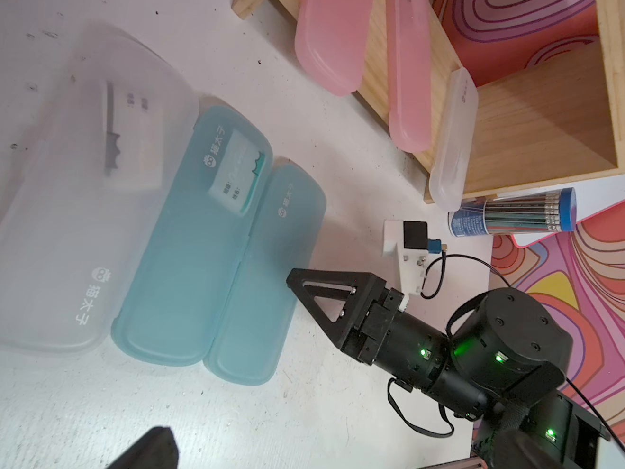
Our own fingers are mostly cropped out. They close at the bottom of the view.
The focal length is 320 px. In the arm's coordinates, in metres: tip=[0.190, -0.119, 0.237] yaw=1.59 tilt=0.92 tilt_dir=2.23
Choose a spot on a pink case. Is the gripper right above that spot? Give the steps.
Pink case: at (333, 24)
Where the gripper would land: (139, 344)
Offset right in the image: about 0.133 m
Offset up in the image: about 0.266 m
Image right, in the arm's axes = (cos(yaw), sin(yaw)) = (cos(1.59), sin(1.59)) = (-0.019, 1.000)
Image up, in the arm's axes = (-sin(yaw), cos(yaw)) = (-1.000, -0.019)
Move = offset right * image right + offset up * image up = 0.133 * (-0.019, 1.000) + 0.266 * (-1.000, -0.019) = (-0.269, 0.128) m
Goal = tip + move = (0.190, -0.119) + (-0.269, 0.128) = (-0.079, 0.009) m
Distance to move = sqrt((-0.269)^2 + 0.128^2) = 0.298 m
Lined up (within 0.02 m)? 0.298 >= 0.02, so no
